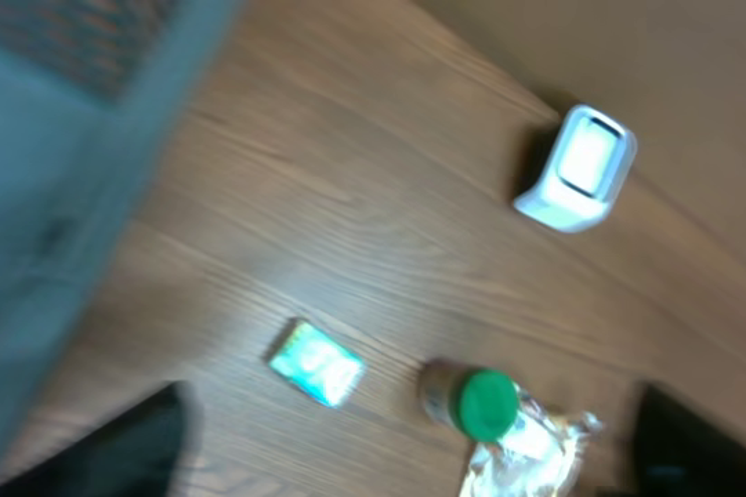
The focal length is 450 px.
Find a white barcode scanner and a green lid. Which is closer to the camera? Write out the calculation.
White barcode scanner: at (569, 198), depth ≈ 51.1 cm
Green lid: at (486, 401), depth ≈ 41.2 cm
Comparison: 41.2 < 51.1
Closer to the camera: green lid
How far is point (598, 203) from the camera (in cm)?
52.4
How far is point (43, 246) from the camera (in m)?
0.133
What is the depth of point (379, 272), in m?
0.478
